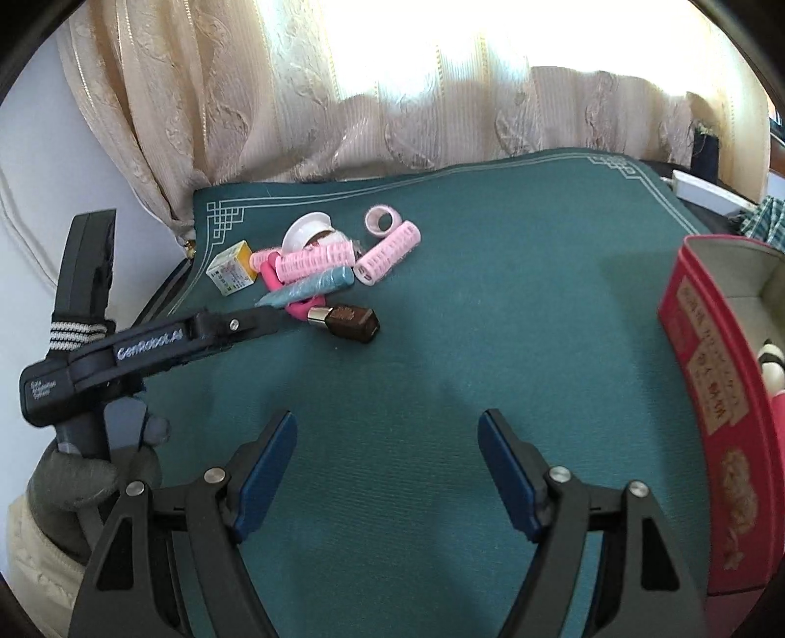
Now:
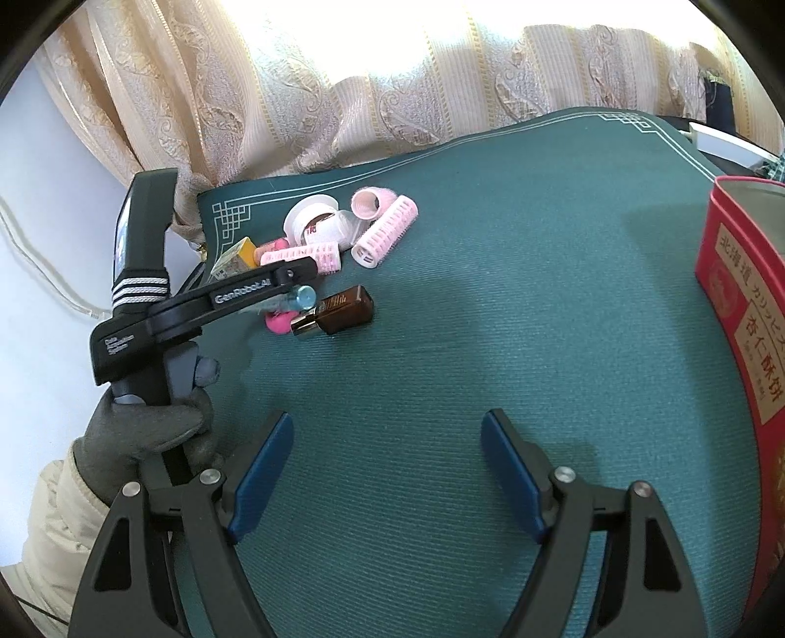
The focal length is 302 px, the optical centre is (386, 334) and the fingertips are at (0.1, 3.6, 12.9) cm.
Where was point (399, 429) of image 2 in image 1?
[403, 432]
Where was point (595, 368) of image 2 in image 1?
[568, 388]
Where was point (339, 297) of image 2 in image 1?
[347, 311]
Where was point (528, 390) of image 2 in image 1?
[513, 403]
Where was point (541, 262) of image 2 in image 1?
[526, 295]
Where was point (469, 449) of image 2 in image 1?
[465, 450]
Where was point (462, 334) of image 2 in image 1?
[457, 354]
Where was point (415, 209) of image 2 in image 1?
[418, 235]
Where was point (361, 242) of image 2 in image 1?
[363, 261]
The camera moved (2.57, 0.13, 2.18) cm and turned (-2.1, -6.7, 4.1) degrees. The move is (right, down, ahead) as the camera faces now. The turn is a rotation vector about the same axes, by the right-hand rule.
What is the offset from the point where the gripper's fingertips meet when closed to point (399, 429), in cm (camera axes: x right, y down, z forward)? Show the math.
Match in image 1: (403, 432)
Lens distortion: small
Corrected for the turn = (403, 432) rotated by (2.1, 6.7, -4.1) degrees = (445, 419)
Shift in x = 445 − 399 = 46 px
Pixels from centre = 445 − 386 = 59 px
Depth = (focal length × move right − pixels from centre × move ahead) ÷ shift = (302 × 2.57 − 59 × 2.18) ÷ 46 = (776.14 − 128.62) ÷ 46 = 647.52 ÷ 46 = 14.1 cm
Right of the camera ≈ 0.6 cm
Down from the camera ≈ 4.6 cm
From the fingertips = (right, down, depth) − fingertips = (0.6, 4.6, 14.1) − (0.1, 3.6, 12.9) = (0.5, 1.0, 1.2) cm
If I closed now, would that point be between the fingertips? maybe
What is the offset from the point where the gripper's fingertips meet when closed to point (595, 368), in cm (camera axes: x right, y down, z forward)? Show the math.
Match in image 1: (568, 388)
Lens distortion: too large to triangulate
Depth ≈ 11.1 cm
Right of the camera ≈ 9.4 cm
Down from the camera ≈ 1.5 cm
From the fingertips = (right, down, depth) − fingertips = (9.4, 1.5, 11.1) − (0.1, 3.6, 12.9) = (9.3, -2.1, -1.8) cm
If I closed now, would that point be between the fingertips? no
